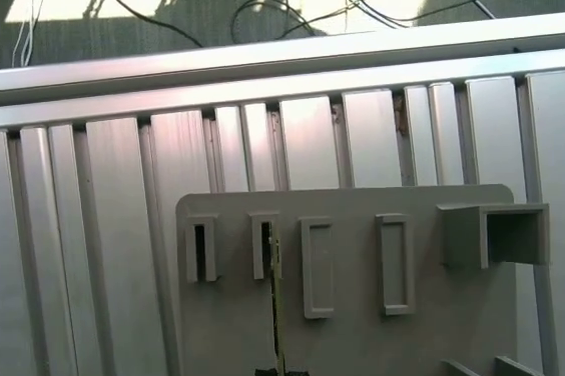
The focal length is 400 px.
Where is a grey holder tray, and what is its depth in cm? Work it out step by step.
Location: (399, 275)
Opposite edges: (183, 323), (515, 313)
Size in the image = √((515 - 183)² + (323 - 313)²) = 332 px
Real size ≈ 20.4 cm
Distance = focal length × real size / size in the image = 400 × 20.4 / 332 = 24.6 cm
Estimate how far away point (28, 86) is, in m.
0.24
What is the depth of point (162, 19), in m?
1.06
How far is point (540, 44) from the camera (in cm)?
24.9
